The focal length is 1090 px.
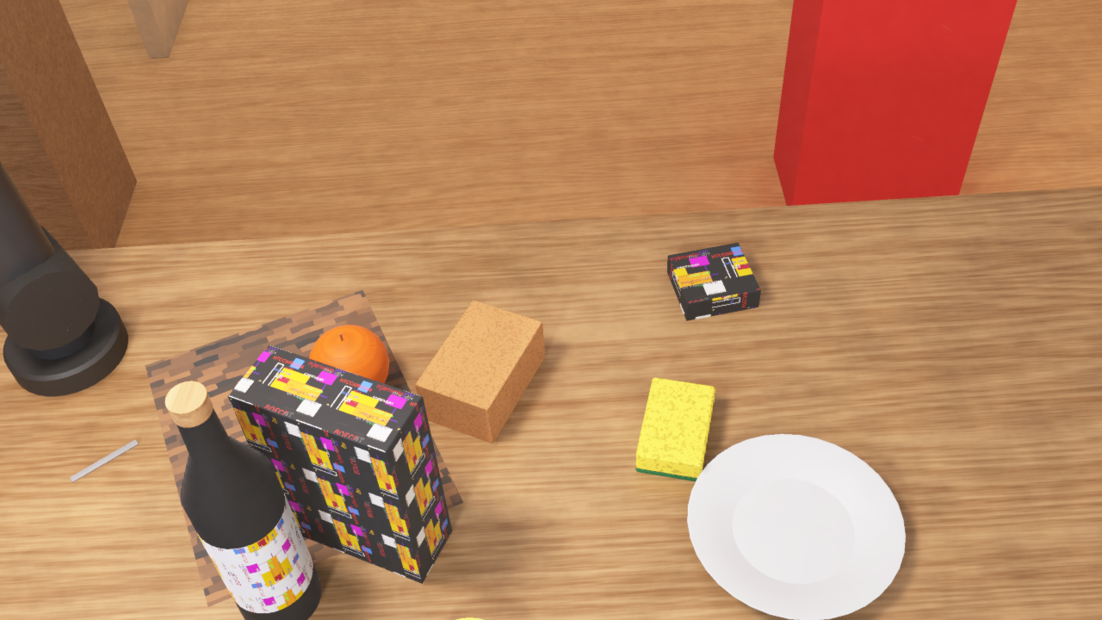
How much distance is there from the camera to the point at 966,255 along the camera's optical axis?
1273 millimetres

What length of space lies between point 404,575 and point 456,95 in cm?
218.2

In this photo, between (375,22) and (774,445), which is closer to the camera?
(774,445)

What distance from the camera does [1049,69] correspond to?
9.765 feet

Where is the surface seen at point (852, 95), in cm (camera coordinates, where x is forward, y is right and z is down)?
(235.9, 65.3, -46.5)

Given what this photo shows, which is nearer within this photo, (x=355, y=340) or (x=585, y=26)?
(x=355, y=340)

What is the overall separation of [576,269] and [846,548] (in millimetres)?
455

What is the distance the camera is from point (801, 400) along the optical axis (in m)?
1.14

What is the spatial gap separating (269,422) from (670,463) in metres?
0.39

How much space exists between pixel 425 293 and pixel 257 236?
5.005 ft

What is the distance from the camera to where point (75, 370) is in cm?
117.6

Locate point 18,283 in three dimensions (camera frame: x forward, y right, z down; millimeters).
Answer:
(1091, -533, -26)

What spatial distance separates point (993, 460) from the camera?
108.1cm

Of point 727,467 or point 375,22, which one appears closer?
point 727,467

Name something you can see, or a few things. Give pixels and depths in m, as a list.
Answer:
- plate (796,527): 1.036 m

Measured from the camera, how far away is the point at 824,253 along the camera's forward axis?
4.220ft

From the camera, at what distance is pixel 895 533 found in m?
1.01

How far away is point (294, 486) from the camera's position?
98.4 centimetres
